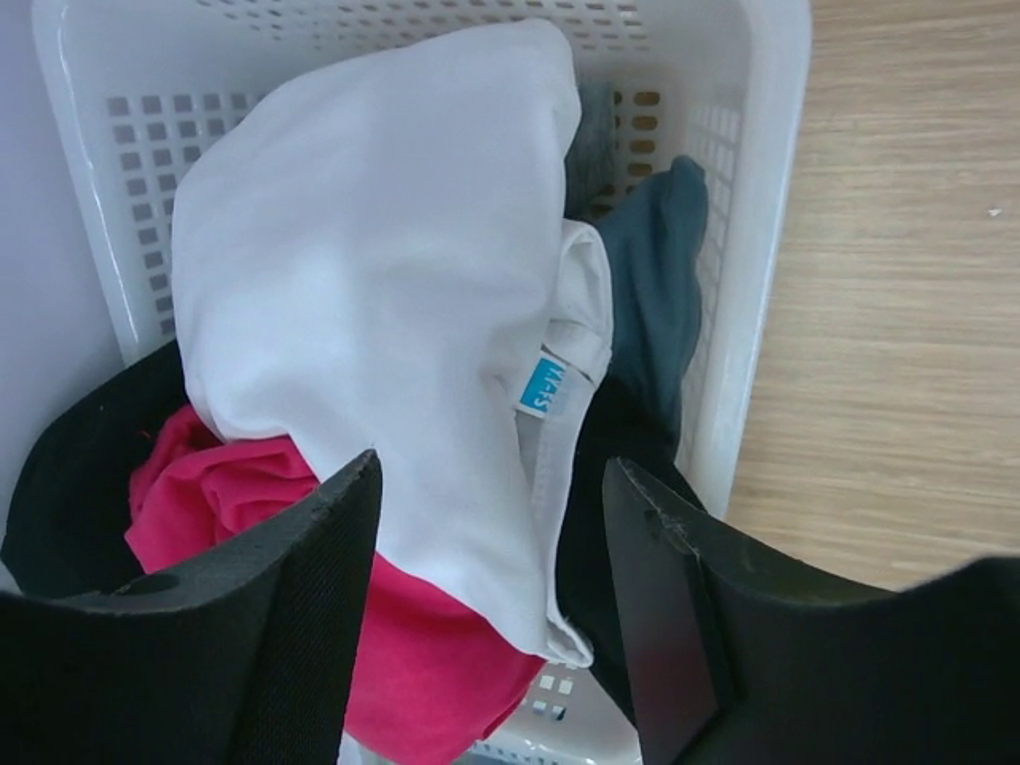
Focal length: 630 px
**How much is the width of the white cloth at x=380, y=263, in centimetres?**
About 14.7 centimetres.

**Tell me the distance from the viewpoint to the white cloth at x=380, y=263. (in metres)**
About 0.178 metres.

